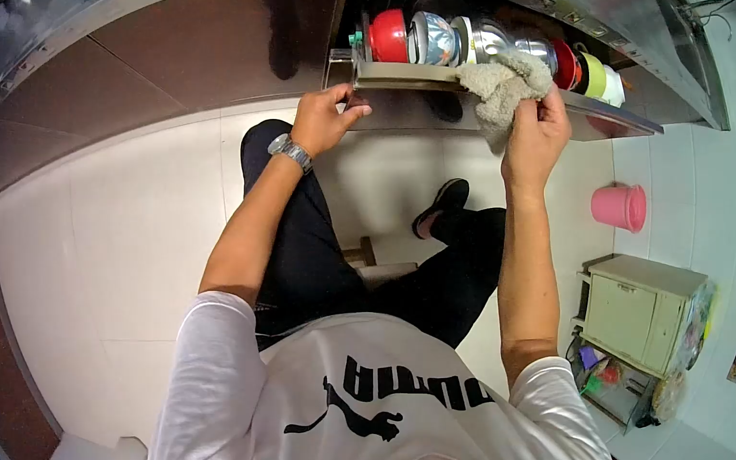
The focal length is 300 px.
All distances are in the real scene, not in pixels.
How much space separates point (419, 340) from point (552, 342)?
192mm

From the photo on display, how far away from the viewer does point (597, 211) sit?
1240 mm

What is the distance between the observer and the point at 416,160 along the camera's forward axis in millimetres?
1044

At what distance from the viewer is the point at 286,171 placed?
15.34 inches

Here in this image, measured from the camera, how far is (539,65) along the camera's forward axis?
217 mm

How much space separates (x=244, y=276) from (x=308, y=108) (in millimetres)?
235

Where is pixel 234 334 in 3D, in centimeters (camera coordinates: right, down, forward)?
(-13.9, 10.6, 27.0)

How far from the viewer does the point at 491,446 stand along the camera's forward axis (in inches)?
7.69

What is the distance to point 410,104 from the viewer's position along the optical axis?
105.9 cm

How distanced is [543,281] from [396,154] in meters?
0.81

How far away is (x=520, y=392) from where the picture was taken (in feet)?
0.92

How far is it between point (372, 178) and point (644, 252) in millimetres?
1612

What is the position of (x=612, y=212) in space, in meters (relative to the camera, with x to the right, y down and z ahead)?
(1.262, -0.098, 1.152)

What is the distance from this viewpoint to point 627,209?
105.3cm

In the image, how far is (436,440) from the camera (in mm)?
204

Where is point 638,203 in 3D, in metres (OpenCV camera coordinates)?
(1.413, -0.150, 1.062)

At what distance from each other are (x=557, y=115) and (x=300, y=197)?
376 mm

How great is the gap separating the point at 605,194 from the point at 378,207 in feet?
3.99
